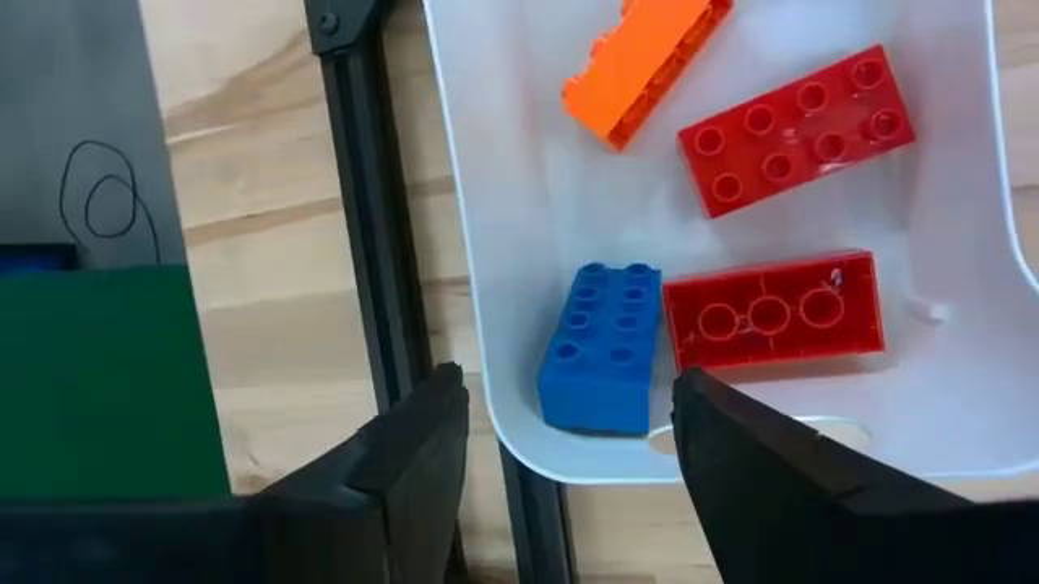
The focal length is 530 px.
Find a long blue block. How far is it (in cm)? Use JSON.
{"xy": [596, 365], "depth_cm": 15.7}
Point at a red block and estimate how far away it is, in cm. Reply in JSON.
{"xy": [828, 122], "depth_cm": 16.5}
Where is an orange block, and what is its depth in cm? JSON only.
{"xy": [643, 54], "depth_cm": 16.8}
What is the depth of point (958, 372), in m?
0.148
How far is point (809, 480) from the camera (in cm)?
6.2
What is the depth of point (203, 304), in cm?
28.2
